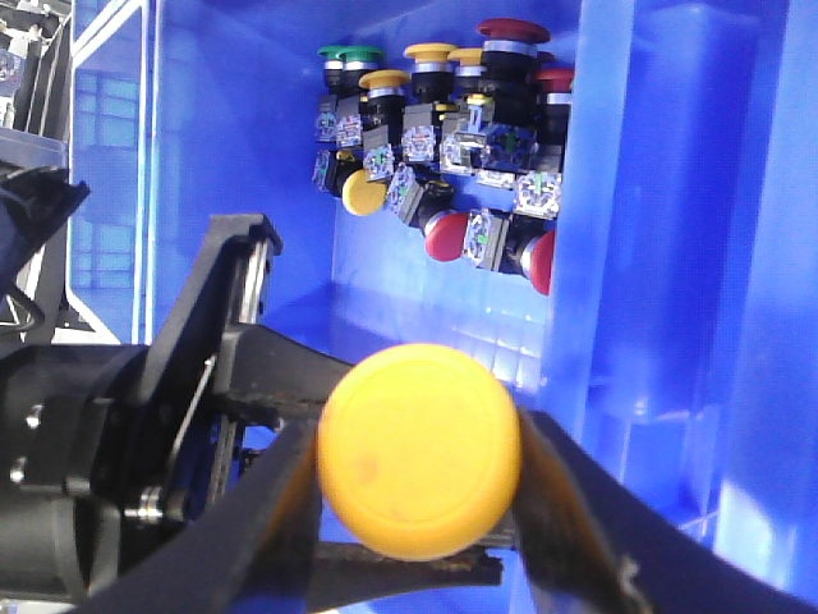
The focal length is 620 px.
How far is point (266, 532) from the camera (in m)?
0.079
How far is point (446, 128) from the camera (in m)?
0.373
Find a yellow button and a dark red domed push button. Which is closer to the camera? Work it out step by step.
Yellow button: pixel (418, 429), depth ≈ 9.4 cm
Dark red domed push button: pixel (444, 239), depth ≈ 38.5 cm
Comparison: 9.4 < 38.5
Closer to the camera: yellow button
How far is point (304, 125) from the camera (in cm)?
52.8
